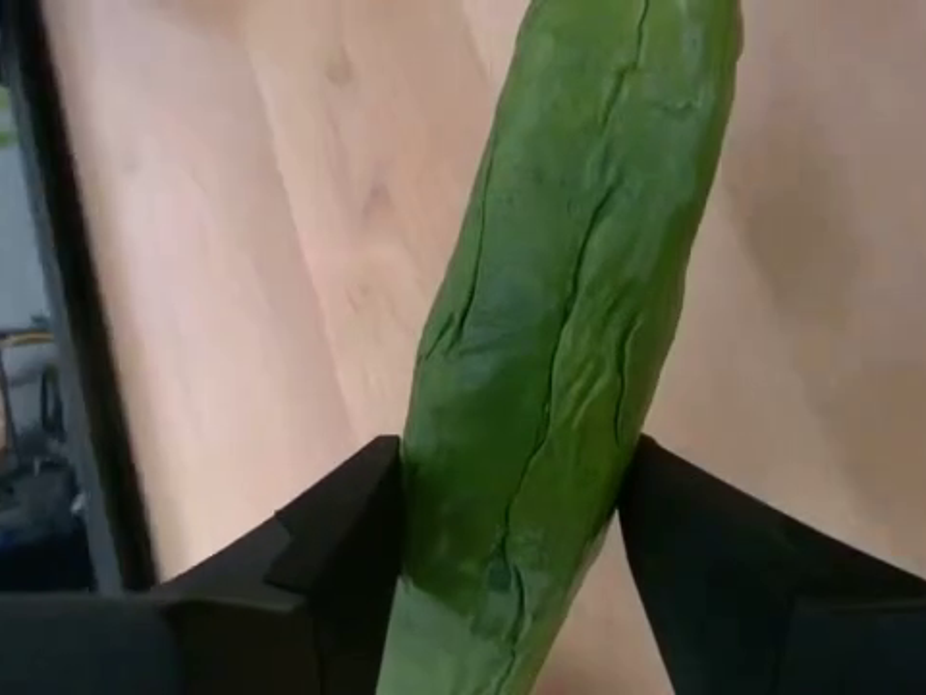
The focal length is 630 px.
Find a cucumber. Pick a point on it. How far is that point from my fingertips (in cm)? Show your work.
Where the fingertips would meet: at (522, 463), depth ≈ 11.0 cm
Cucumber: at (550, 327), depth ≈ 8.8 cm
Forward = object depth − fingertip depth = 8.8 − 11.0 = -2.2 cm
Right of the fingertips ≈ 0.2 cm
Down from the fingertips ≈ -2.3 cm
Straight-line distance = √(forward² + right² + down²) = √((-2.2)² + 0.2² + (-2.3)²) = 3.2 cm
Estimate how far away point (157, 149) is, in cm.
29.6
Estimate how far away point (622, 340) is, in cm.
8.8
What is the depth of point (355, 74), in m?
0.21
